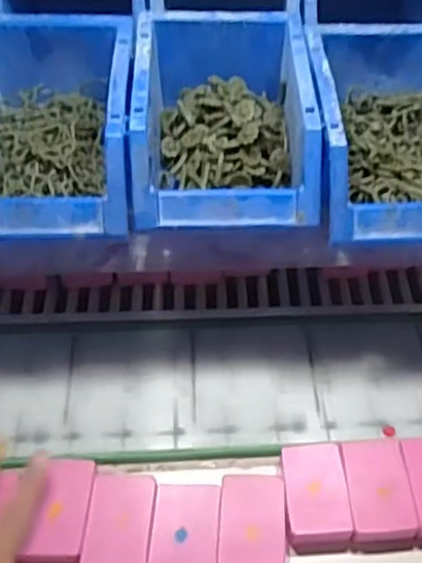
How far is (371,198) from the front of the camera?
18.02 inches

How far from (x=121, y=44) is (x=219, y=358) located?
241 mm

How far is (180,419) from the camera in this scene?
0.491 m

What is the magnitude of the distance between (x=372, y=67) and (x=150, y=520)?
386 millimetres

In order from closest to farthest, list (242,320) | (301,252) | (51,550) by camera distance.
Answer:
1. (51,550)
2. (301,252)
3. (242,320)

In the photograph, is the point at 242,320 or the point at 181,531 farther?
the point at 242,320

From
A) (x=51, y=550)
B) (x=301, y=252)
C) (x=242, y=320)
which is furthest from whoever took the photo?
(x=242, y=320)

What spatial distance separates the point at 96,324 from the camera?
1.822 feet

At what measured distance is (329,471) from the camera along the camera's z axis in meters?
0.446

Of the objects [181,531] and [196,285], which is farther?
[196,285]

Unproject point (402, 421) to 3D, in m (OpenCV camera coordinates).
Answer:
(0.148, 0.108, 0.484)

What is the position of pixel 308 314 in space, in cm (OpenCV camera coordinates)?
(8.5, 3.0, 56.2)

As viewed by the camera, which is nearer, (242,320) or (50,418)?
(50,418)

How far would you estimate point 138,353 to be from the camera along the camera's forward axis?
531 millimetres

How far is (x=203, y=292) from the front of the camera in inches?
22.94

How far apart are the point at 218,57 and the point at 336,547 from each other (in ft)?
1.244

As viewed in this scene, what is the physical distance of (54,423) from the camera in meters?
0.486

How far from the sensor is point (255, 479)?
0.444 metres

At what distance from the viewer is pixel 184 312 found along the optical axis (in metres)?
0.568

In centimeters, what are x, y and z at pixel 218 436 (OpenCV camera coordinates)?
(0.6, 11.7, 48.0)

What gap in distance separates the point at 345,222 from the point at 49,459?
10.02 inches

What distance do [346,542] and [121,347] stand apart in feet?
0.765

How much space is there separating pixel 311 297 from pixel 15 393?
257mm
